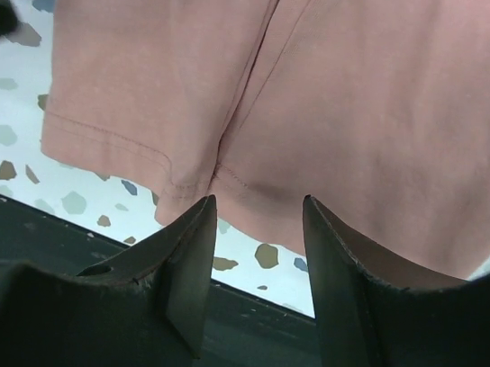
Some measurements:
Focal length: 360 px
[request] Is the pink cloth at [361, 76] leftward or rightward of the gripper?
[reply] Looks like right.
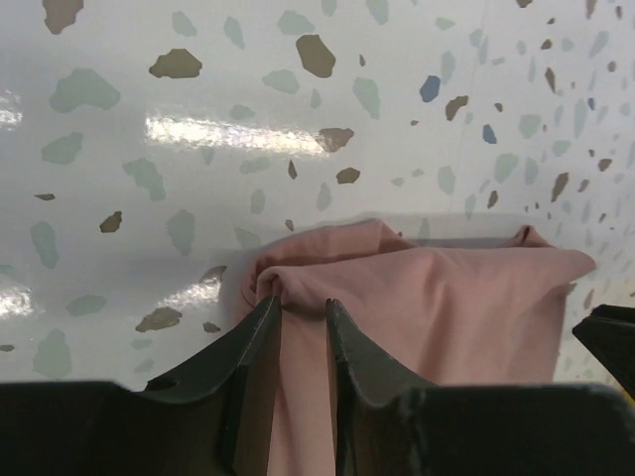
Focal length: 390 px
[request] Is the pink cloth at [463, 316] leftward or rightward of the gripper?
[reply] Looks like right.
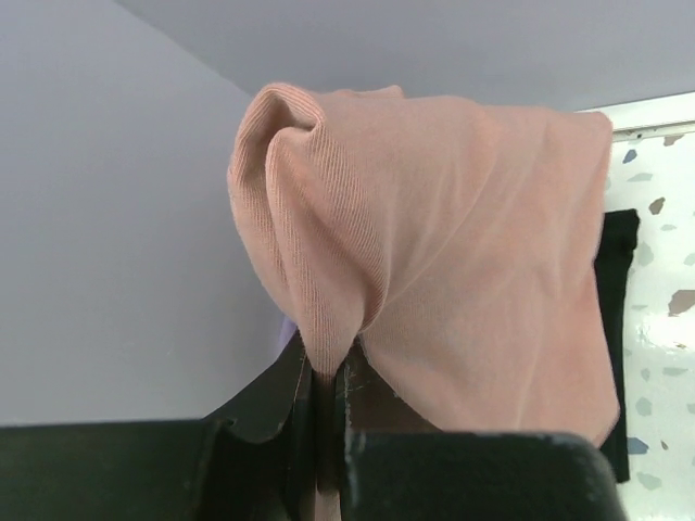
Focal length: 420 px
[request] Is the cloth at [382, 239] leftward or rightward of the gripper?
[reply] Looks like right.
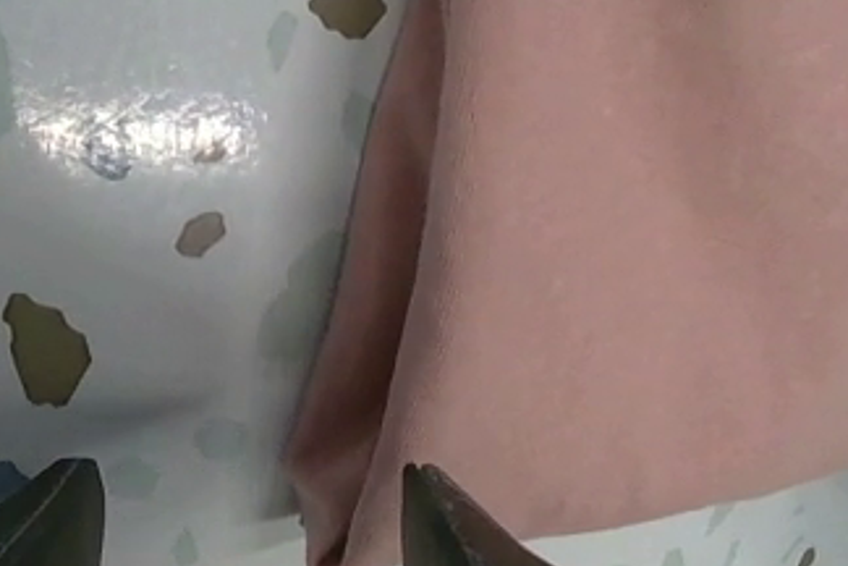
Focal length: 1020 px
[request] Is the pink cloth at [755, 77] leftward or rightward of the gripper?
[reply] Looks like right.
